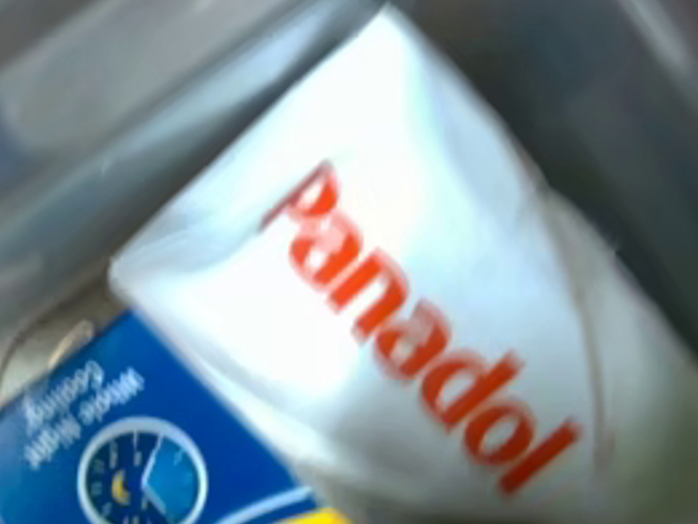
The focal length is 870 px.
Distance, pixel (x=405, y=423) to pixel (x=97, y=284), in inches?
3.2 in
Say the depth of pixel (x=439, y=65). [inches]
4.3 in
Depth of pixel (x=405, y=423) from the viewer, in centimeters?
10.4 cm
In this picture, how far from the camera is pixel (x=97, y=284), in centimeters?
16.1 cm
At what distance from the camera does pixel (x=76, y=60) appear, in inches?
6.4 in
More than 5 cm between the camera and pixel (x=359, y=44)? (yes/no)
Yes
